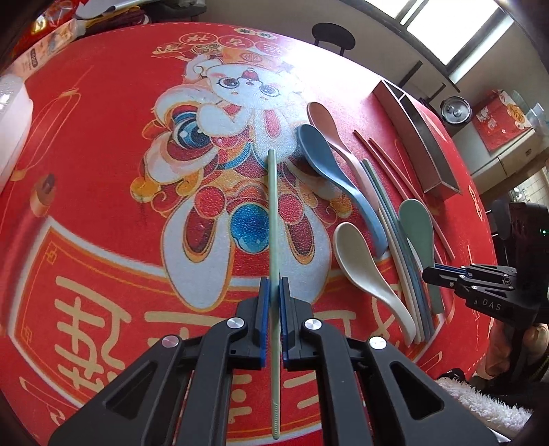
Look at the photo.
The vector from the pale green chopstick at (273, 213) to the green spoon at (417, 223) has a length of 159 millimeters.
The distance from the camera to the green spoon at (417, 223) is 190 millimeters.
The distance between the camera and the pale green chopstick at (273, 213) comes out to 154 millimeters.
